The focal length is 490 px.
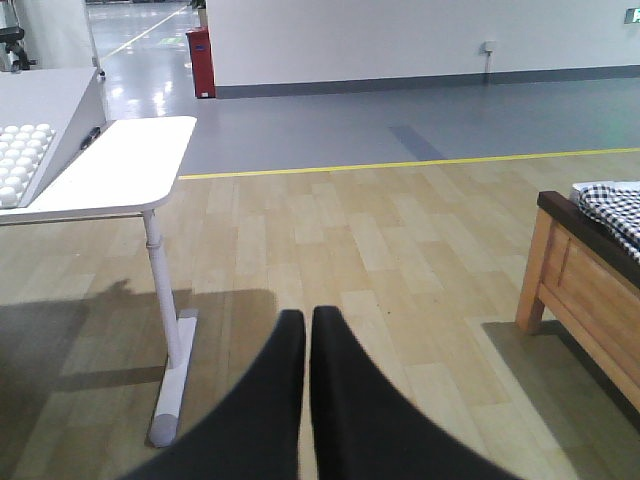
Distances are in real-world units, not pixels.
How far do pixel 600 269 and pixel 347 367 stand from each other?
1.25 meters

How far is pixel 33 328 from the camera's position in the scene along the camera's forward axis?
1594 mm

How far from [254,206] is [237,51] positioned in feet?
7.25

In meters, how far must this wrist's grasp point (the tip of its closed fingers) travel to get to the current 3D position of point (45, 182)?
0.98

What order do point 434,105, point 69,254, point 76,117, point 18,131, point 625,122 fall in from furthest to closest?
1. point 434,105
2. point 625,122
3. point 69,254
4. point 76,117
5. point 18,131

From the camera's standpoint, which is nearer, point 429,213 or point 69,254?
point 69,254

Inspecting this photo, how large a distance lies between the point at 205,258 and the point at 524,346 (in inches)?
46.57

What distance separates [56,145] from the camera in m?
1.02

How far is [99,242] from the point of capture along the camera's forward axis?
2089 mm

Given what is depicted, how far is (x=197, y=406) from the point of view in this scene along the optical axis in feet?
4.25

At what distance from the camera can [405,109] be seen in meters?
3.91

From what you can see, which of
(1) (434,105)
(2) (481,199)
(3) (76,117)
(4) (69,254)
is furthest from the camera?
(1) (434,105)

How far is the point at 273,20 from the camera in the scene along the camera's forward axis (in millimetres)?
4040

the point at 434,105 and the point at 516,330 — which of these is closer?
the point at 516,330

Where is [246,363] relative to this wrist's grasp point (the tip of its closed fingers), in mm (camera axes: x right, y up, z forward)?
(-182, -384, 1312)

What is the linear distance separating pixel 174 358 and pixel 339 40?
3.48m

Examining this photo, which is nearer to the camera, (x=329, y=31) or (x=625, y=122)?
(x=625, y=122)

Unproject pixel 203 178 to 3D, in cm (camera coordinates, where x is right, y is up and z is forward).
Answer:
(-58.4, 23.0, 272.2)

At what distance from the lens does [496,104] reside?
3.98 m

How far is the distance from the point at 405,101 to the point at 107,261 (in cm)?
294.5

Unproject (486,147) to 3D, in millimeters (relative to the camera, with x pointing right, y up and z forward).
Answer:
(1098, 453, 3080)

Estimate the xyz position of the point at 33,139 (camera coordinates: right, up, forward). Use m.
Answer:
(-0.552, 0.162, 0.994)

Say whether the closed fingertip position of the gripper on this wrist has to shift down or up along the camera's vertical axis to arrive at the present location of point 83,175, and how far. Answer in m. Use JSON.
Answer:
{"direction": "up", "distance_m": 0.121}

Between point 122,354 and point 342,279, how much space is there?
77.5 cm

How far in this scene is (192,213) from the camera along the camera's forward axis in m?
2.34

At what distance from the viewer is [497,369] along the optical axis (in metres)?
1.38

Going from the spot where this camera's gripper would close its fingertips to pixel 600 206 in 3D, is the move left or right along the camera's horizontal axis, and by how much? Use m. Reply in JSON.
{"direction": "right", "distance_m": 0.671}
